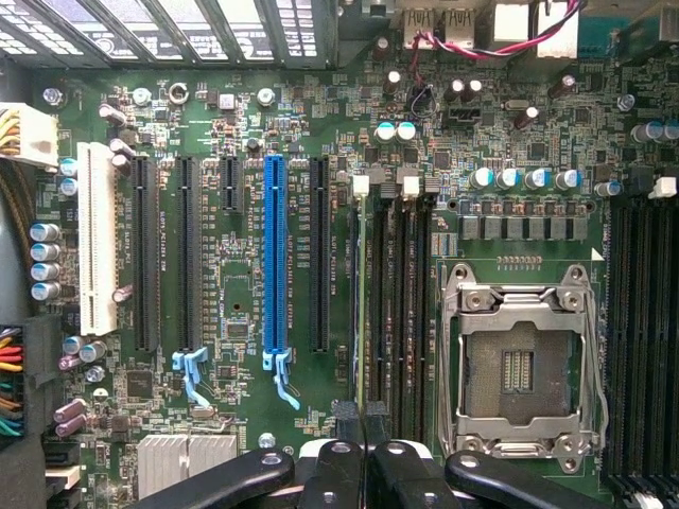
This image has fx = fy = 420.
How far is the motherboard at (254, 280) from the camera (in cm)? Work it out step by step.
Real span ≈ 27.2 cm
Edge pixels: (39, 284), (607, 275)
Span in pixels = √((607 - 39)² + (284 - 275)²) = 568 px
Distance from the camera = focal length × real span / span in pixels = 420 × 27.2 / 568 = 20.1 cm
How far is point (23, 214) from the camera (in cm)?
19.4
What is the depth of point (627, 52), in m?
0.195
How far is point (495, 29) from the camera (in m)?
0.169
